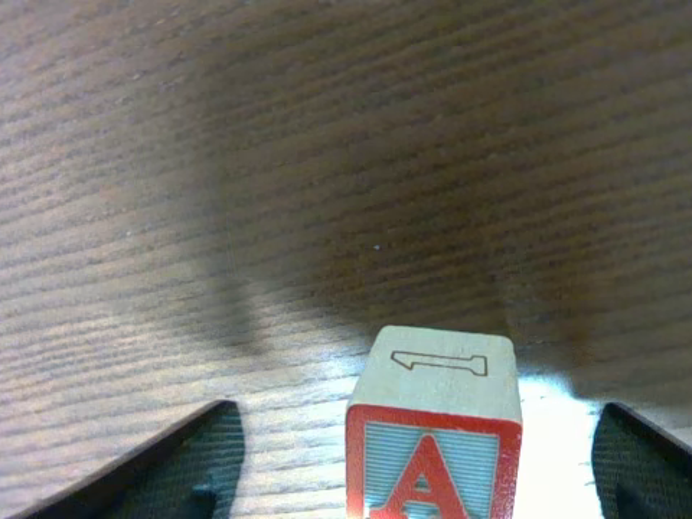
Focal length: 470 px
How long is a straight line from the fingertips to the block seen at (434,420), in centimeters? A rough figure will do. Looks like 2 cm.
